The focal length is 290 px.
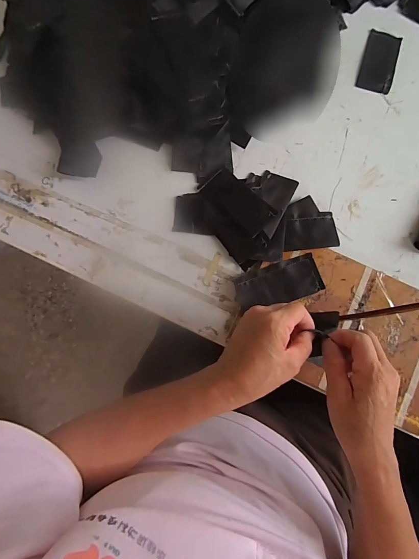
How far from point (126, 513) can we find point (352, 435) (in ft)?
0.599

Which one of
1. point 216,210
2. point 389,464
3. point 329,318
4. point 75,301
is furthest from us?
point 75,301

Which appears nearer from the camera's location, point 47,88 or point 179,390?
point 179,390

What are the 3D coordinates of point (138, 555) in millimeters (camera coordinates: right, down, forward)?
(-40, 160, 182)

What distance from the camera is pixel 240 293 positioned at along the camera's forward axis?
398 mm

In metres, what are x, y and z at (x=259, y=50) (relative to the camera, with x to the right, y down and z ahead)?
(0.073, -0.331, 0.405)

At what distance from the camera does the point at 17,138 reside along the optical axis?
461 millimetres

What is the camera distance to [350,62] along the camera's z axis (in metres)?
0.453

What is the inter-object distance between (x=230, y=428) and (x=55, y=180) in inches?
16.62

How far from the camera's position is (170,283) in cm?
42.1

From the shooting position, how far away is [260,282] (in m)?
0.398

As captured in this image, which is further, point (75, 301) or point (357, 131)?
point (75, 301)

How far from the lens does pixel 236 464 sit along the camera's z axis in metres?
0.320

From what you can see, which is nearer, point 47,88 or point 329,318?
point 329,318

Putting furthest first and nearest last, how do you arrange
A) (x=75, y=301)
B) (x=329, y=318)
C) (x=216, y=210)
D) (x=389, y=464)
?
(x=75, y=301) → (x=216, y=210) → (x=329, y=318) → (x=389, y=464)

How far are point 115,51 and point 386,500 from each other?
575 millimetres

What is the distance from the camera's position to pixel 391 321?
0.381 metres

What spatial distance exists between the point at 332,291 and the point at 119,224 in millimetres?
317

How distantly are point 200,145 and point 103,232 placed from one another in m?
0.188

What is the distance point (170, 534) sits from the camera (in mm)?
202

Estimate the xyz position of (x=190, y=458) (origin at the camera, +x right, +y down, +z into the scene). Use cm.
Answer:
(-1.9, 18.9, 32.3)

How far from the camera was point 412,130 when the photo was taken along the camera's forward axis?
0.433m

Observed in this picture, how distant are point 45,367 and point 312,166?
119.5 cm
